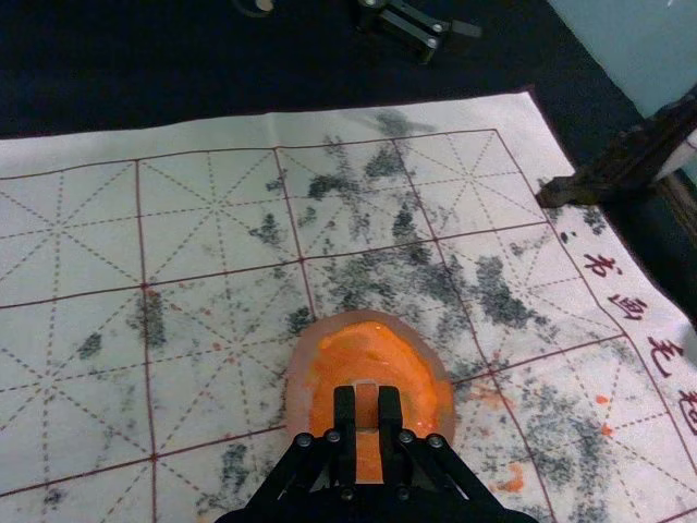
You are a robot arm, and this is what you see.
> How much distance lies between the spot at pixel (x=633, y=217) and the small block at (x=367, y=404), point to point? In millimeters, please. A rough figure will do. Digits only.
307
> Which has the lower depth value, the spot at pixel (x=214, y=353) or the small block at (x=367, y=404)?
small block at (x=367, y=404)
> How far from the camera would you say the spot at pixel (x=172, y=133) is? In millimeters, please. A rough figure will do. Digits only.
320
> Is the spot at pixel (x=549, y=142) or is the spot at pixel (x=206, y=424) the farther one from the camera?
spot at pixel (x=549, y=142)
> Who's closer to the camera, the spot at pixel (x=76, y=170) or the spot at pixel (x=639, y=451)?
spot at pixel (x=639, y=451)
